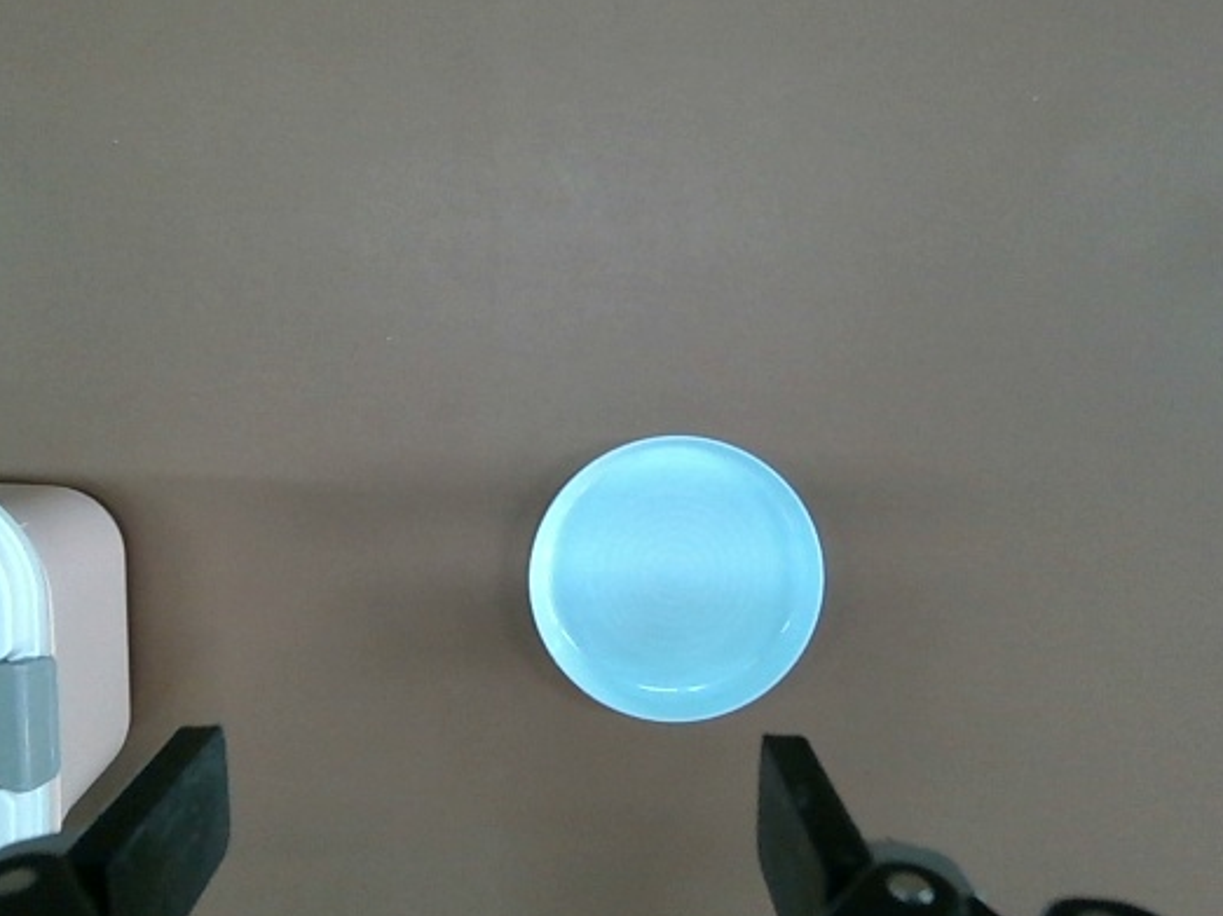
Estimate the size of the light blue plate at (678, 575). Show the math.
Actual size ≈ 18.4 cm
Edges: (530, 578), (823, 578)
Size in pixels = 823 − 530 = 293 px
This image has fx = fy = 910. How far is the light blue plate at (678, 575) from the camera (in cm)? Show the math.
Depth = focal length × actual size ÷ size in pixels = 910 × 18.4 ÷ 293 = 57.1 cm
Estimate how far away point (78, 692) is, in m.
0.501
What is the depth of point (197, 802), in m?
0.138
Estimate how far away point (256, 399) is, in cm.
58.4
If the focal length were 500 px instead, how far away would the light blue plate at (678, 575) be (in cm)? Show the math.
Depth = focal length × actual size ÷ size in pixels = 500 × 18.4 ÷ 293 = 31.4 cm
